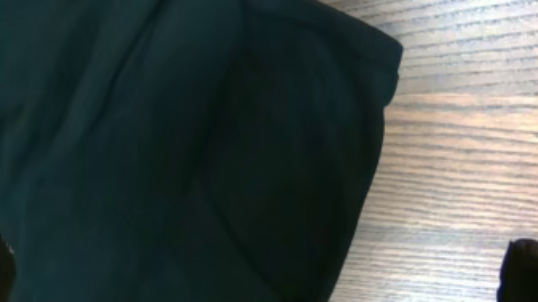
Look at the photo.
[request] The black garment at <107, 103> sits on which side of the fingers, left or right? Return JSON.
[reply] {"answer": "left"}
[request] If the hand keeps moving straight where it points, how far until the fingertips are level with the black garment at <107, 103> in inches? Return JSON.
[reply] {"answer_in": 7.0}
